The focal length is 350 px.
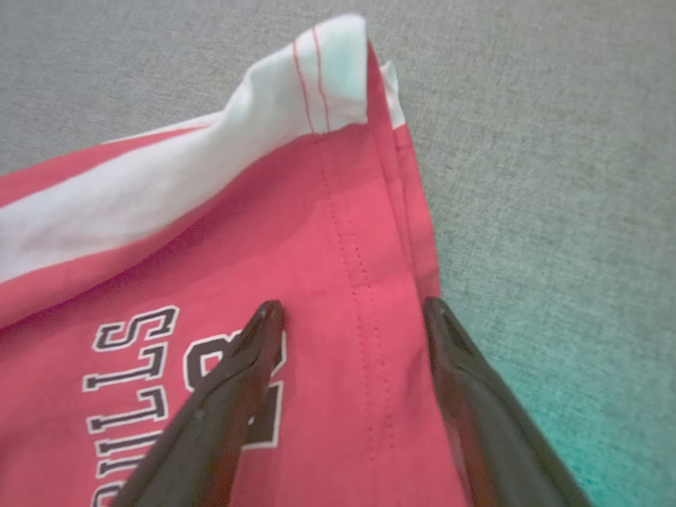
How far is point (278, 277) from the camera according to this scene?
10.7 centimetres

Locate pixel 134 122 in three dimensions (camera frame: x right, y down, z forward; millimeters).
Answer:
(-82, -53, 144)

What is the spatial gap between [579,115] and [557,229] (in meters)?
0.039

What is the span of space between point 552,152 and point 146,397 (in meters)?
0.138

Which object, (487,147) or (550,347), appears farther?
(487,147)

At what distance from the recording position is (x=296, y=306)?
102 mm

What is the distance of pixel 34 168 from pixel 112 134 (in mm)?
31

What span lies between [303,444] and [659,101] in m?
0.144

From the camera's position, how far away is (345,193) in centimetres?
11.1

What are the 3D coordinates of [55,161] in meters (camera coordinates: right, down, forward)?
(-0.106, -0.034, 0.132)

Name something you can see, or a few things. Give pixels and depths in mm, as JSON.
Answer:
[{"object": "shorts", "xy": [332, 232], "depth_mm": 108}]

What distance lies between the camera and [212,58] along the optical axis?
147mm

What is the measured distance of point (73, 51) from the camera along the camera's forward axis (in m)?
0.172

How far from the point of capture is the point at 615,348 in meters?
0.084

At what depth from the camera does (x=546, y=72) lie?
113 mm

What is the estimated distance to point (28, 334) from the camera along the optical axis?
11.2 centimetres

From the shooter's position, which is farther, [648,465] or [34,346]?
[34,346]
